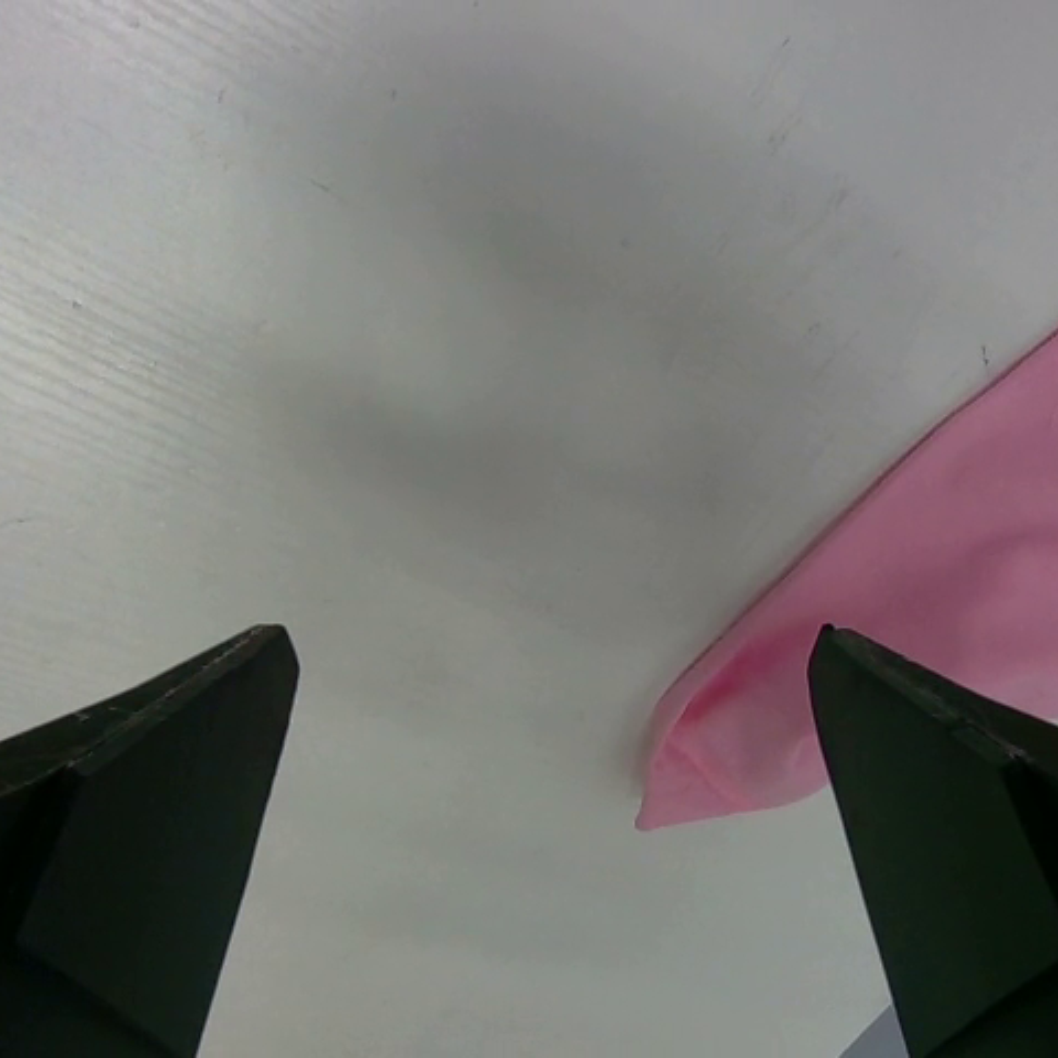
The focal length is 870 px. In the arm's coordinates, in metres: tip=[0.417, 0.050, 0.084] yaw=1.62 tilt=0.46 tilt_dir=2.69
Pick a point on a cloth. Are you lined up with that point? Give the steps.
Cloth: pixel (1054, 552)
Spot straight below the gripper: (476, 473)
Offset right in the image ≈ 0.160 m
Offset up in the image ≈ -0.030 m
Image right, in the arm's axes = (cos(yaw), sin(yaw)) = (cos(1.62), sin(1.62)) = (-0.049, 0.999)
Image up, in the arm's axes = (-sin(yaw), cos(yaw)) = (-0.999, -0.049)
Move = offset right * image right + offset up * image up = 0.160 * (-0.049, 0.999) + (-0.030) * (-0.999, -0.049) = (0.022, 0.161) m
Target = tip + move = (0.417, 0.050) + (0.022, 0.161) = (0.439, 0.211) m
Length of the move = sqrt(0.022^2 + 0.161^2) = 0.162 m
Lined up (within 0.02 m)? 0.162 >= 0.02, so no
